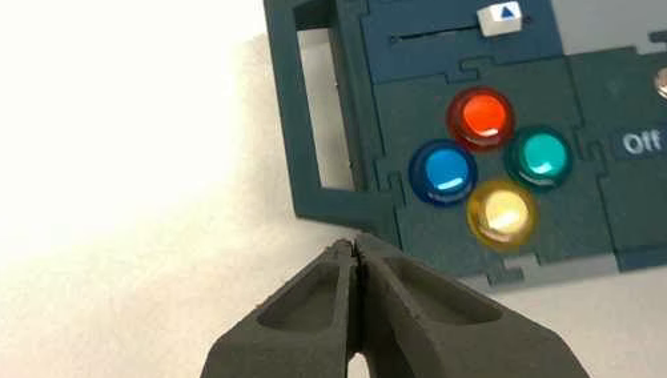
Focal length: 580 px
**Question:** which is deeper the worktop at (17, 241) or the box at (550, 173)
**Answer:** the worktop

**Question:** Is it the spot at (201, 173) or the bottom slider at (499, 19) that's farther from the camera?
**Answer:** the spot at (201, 173)

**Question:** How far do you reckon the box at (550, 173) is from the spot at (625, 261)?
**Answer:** 5.5 cm

